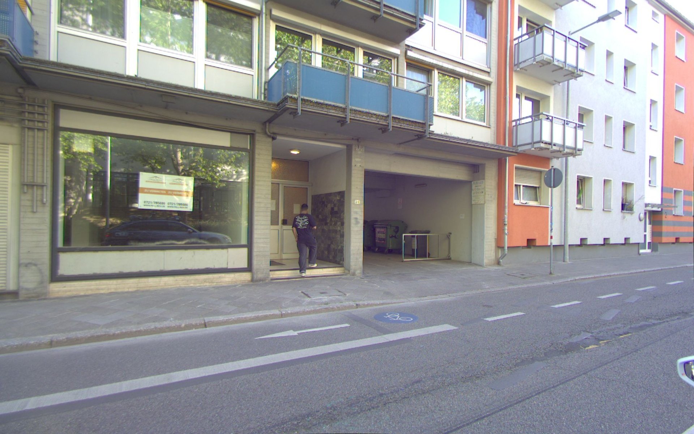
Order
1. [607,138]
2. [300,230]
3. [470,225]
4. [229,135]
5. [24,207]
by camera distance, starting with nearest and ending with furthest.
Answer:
[24,207], [229,135], [300,230], [470,225], [607,138]

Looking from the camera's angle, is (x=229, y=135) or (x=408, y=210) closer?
(x=229, y=135)

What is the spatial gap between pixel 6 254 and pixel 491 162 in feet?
41.7

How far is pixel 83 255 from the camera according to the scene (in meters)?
6.69

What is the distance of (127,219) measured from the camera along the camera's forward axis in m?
18.8

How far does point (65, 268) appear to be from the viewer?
652cm

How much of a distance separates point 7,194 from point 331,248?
679 cm

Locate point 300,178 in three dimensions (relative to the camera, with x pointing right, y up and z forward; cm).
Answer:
(-161, 130, 1157)

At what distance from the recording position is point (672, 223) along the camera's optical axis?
1968 centimetres

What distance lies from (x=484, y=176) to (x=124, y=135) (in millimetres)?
10387

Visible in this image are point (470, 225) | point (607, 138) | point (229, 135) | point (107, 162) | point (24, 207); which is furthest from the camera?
point (607, 138)

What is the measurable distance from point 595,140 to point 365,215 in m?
10.8

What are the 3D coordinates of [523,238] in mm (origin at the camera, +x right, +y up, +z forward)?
(6526, -696, 13317)

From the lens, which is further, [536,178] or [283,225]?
[536,178]

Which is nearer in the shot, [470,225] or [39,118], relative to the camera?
[39,118]

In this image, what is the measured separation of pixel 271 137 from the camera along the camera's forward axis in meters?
8.49

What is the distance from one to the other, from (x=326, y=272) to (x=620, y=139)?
16765 millimetres

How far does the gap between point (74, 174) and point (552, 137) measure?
15.2 meters

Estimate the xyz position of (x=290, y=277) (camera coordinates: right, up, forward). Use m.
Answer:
(-1.41, -1.33, 8.49)

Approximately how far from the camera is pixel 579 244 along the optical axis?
15251 mm

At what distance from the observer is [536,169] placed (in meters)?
13.9

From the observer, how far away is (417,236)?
46.8 feet

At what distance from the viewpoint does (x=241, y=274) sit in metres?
8.12
